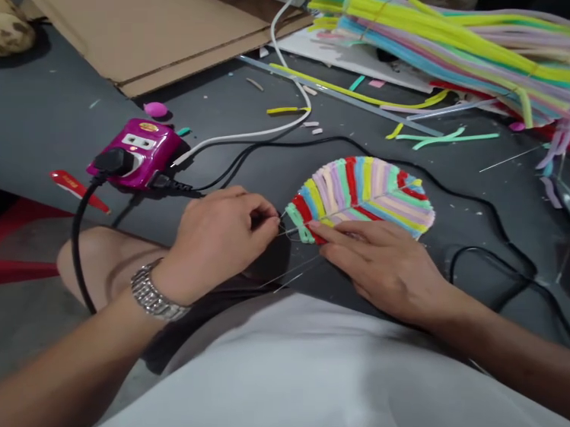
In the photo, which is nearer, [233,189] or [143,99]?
[233,189]

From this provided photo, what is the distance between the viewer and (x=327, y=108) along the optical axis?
305 mm

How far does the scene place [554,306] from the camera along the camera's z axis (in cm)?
27.8

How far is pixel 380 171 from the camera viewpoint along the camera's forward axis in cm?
28.9

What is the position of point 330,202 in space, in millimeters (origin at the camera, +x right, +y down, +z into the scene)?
(52, -18, 283)

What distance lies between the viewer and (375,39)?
268mm

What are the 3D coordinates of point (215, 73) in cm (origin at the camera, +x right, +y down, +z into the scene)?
(-9.2, -24.8, 31.0)

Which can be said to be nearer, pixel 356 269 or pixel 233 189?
pixel 356 269

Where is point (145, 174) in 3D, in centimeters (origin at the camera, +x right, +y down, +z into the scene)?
(-15.1, -5.8, 26.5)

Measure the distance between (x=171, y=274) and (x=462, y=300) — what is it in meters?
0.245

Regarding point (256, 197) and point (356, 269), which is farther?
point (256, 197)

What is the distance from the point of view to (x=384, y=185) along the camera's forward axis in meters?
0.287

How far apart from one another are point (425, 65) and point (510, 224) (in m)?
0.264

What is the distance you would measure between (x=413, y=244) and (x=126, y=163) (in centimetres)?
30.6

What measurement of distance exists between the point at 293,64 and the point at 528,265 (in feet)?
1.412

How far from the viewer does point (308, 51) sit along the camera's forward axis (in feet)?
1.012

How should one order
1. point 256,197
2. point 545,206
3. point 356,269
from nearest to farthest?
point 356,269, point 256,197, point 545,206

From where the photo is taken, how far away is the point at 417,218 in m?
0.278

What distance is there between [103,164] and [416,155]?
35.1 centimetres

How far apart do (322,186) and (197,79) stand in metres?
0.251

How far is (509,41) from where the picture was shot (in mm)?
269

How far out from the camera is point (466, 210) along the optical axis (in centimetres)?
29.3

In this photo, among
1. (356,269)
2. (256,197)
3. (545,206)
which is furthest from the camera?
(545,206)
